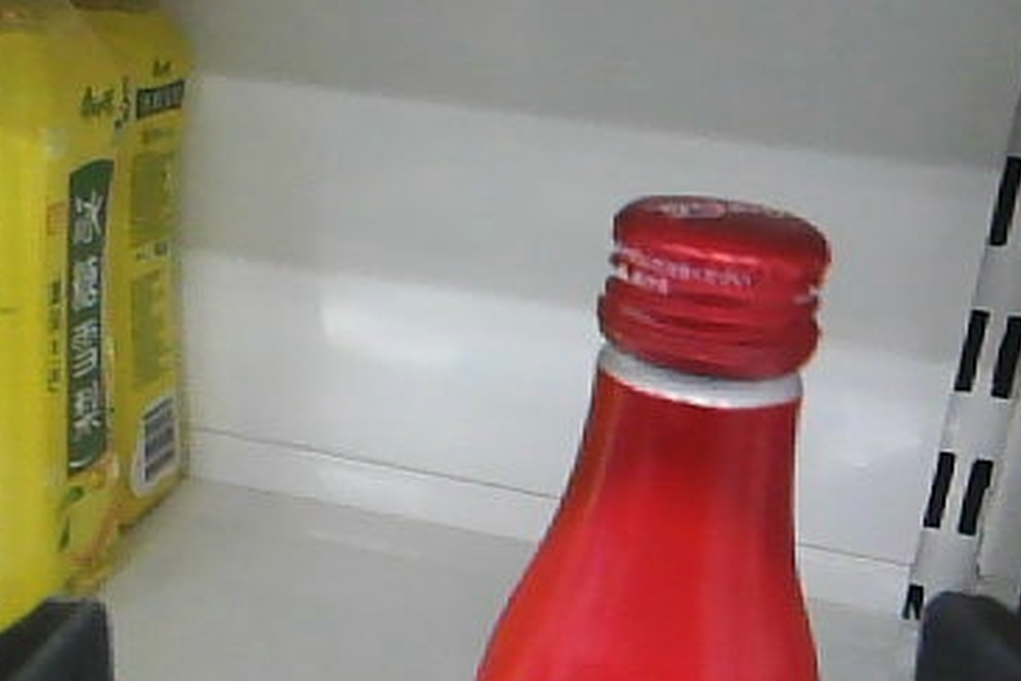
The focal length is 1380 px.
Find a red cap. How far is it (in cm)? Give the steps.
Location: (712, 291)
Opposite edges: (616, 273), (815, 301)
Span in pixels = sqrt((815 - 616)^2 + (301 - 273)^2) = 201 px
Real span ≈ 2.4 cm
Depth = focal length * real span / span in pixels = 1380 * 2.4 / 201 = 16.5 cm
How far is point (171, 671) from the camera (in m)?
0.39
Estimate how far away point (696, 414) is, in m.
0.17
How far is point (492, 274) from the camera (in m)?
0.47
